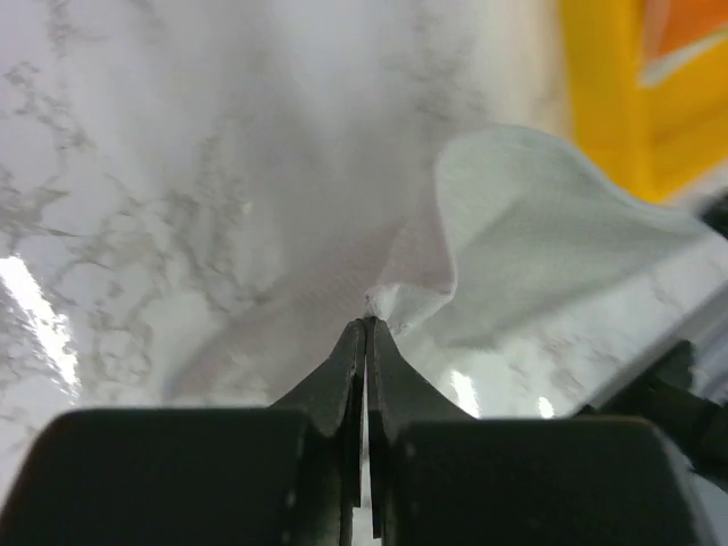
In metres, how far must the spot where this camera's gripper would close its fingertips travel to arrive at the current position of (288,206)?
0.137

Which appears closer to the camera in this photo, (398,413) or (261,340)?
(398,413)

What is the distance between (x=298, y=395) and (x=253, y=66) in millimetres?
213

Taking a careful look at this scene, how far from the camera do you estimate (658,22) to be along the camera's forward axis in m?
0.351

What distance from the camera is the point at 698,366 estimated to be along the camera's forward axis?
56.0 centimetres

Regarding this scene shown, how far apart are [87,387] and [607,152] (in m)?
0.389

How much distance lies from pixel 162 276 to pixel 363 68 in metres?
0.170

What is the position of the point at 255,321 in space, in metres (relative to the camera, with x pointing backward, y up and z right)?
(-0.266, -0.028, -0.069)

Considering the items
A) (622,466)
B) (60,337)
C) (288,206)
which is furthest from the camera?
(288,206)

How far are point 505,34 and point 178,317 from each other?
0.295 m

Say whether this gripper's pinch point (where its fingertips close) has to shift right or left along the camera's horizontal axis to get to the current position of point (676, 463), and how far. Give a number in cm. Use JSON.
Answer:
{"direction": "right", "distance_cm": 2.4}

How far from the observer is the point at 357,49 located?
268mm

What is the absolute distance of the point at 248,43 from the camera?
0.238 metres

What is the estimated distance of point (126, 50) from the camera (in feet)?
0.695

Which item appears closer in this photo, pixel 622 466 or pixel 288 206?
pixel 622 466

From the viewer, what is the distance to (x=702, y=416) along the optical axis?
42.8 cm

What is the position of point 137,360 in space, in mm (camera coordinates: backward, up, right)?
(-238, -46, -125)

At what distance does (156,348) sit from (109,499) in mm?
234

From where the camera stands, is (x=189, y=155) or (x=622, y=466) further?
(x=189, y=155)

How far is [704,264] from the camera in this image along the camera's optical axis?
52.5 cm

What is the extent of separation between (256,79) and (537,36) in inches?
8.82

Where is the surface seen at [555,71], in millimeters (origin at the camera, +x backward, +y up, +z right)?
(-352, 162, 148)

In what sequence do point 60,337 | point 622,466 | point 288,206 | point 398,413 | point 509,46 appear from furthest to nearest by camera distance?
point 509,46, point 288,206, point 60,337, point 398,413, point 622,466

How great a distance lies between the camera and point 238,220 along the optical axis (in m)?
0.251

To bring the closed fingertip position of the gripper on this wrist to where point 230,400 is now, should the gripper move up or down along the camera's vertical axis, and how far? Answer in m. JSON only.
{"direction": "down", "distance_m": 0.057}

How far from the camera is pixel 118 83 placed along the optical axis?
0.212 meters

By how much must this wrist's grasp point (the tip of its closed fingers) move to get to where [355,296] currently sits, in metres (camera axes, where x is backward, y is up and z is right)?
(-0.148, 0.004, -0.008)
